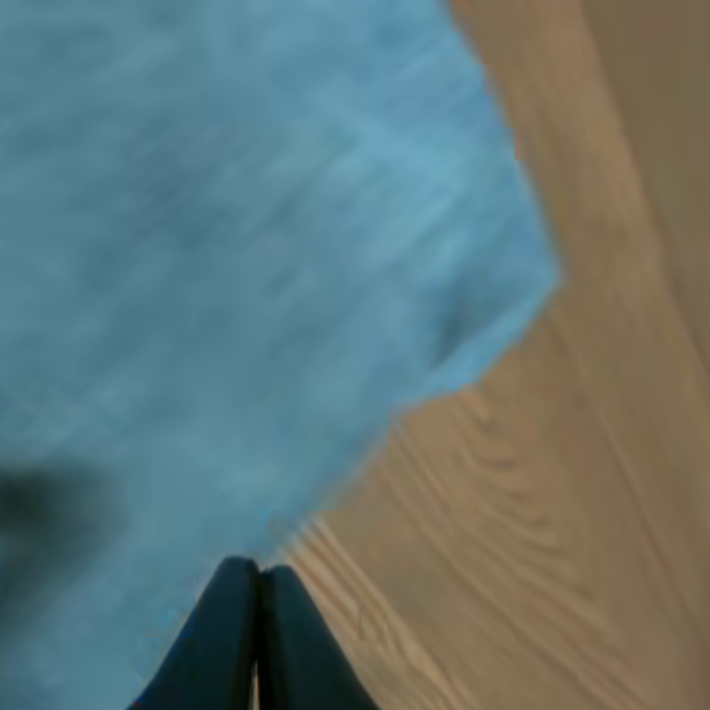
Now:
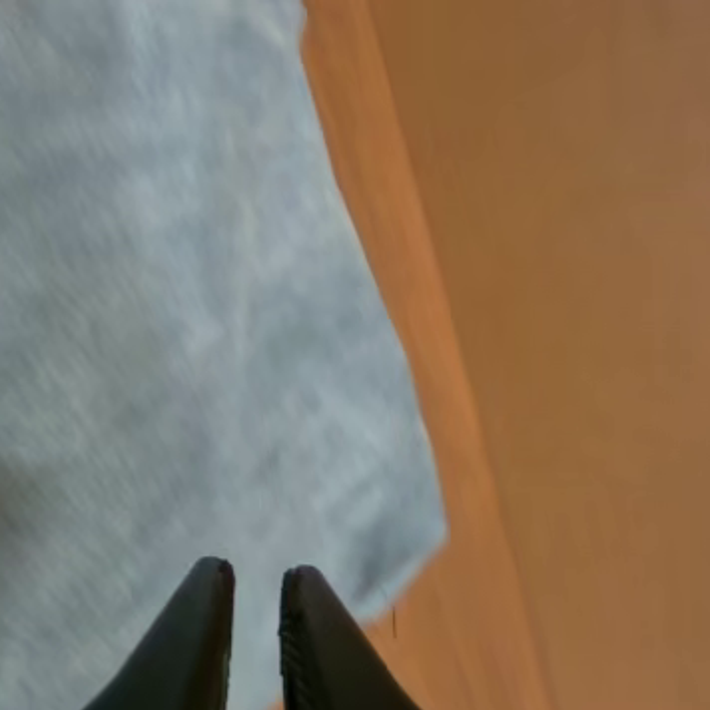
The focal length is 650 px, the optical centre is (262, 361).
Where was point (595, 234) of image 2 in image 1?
out of view
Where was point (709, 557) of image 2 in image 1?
out of view
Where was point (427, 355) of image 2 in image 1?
[566, 120]
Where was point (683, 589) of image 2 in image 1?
out of view
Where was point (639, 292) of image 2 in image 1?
out of view
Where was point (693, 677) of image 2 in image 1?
out of view
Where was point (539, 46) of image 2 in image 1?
out of view
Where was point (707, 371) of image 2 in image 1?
out of view
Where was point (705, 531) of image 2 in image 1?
out of view
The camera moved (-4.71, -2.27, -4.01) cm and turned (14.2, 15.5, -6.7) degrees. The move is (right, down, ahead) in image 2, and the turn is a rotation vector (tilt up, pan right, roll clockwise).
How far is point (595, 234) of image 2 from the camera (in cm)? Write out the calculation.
Match in image 1: out of view, so can't triangulate
Depth ≈ 47.5 cm
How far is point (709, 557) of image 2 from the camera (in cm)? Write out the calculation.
Match in image 1: out of view, so can't triangulate
Depth ≈ 56.3 cm
